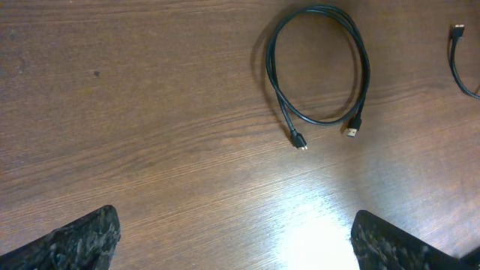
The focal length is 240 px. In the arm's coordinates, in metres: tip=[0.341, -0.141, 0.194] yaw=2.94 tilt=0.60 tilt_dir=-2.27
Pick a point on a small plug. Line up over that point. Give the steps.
Small plug: pixel (298, 142)
Going straight down, the gripper lands at: (185, 173)
Gap right in the image ~ 0.151 m
Gap up in the image ~ 0.041 m
Image right, in the arm's axes = (cos(yaw), sin(yaw)) = (cos(2.94), sin(2.94)) = (-0.980, 0.200)
Image up, in the arm's axes = (-sin(yaw), cos(yaw)) = (-0.200, -0.980)
Move = gap right * image right + gap up * image up = 0.151 * (-0.980, 0.200) + 0.041 * (-0.200, -0.980) = (-0.156, -0.010) m
Goal = tip + move = (0.341, -0.141) + (-0.156, -0.010) = (0.185, -0.151) m
Distance to move = sqrt((-0.156)**2 + (-0.010)**2) = 0.156 m
Lined up already (within 0.02 m)? 0.156 >= 0.02, so no
